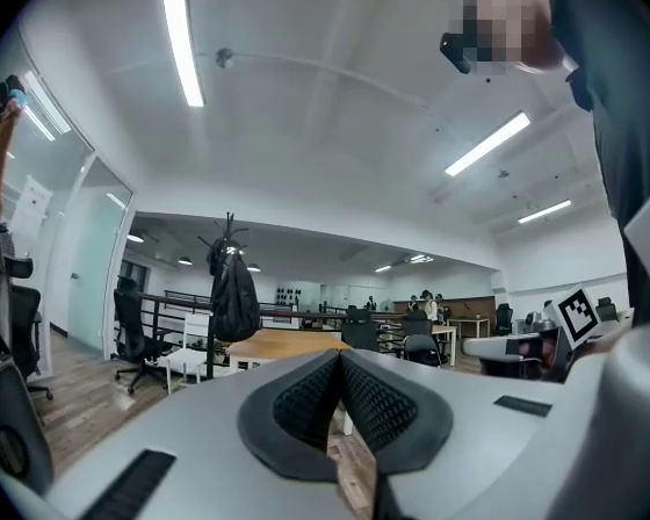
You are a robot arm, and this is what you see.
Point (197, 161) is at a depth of 227.4 cm.
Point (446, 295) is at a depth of 527.3 cm.
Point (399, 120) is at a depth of 203.9 cm.
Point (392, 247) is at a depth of 280.4 cm.
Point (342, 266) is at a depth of 592.3 cm.
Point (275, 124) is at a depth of 236.8 cm.
